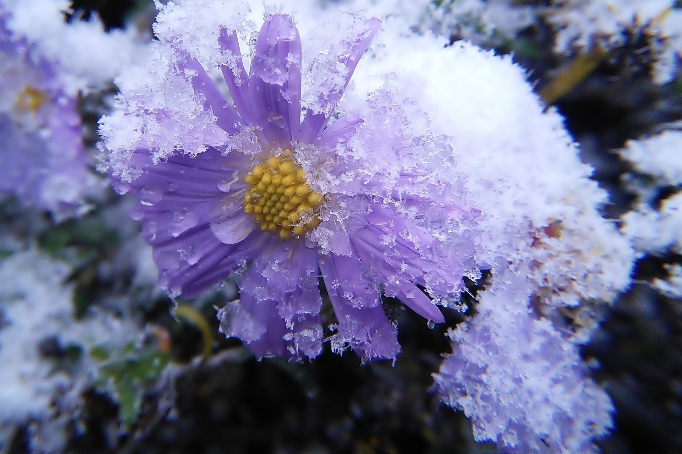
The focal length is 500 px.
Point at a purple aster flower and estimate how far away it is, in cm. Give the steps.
Location: (286, 189)
Edge pixels: (133, 68), (442, 318)
Size in the image = sqrt((442 - 133)**2 + (318 - 68)**2) = 397 px
True size ~ 3.6 cm
Depth = focal length * true size / size in the image = 500 * 3.6 / 397 = 4.5 cm
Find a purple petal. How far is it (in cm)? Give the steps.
Location: (276, 79)
Edge pixels: (276, 14), (278, 144)
Size in the image = sqrt((278 - 276)**2 + (144 - 14)**2) = 130 px
True size ~ 1.1 cm
Depth = focal length * true size / size in the image = 500 * 1.1 / 130 = 4.2 cm
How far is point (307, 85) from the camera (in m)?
0.044
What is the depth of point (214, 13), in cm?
4.4
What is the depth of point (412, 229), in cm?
4.3
